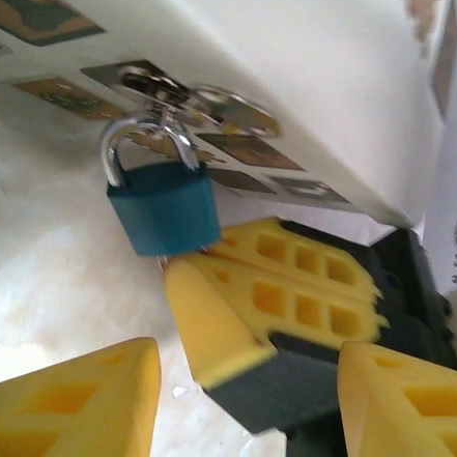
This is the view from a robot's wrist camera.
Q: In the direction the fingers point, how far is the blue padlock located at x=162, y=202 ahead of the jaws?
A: approx. 1.9 cm
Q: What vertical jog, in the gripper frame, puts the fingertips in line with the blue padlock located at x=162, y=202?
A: up 3.1 cm
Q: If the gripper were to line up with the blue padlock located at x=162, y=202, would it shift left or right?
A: left
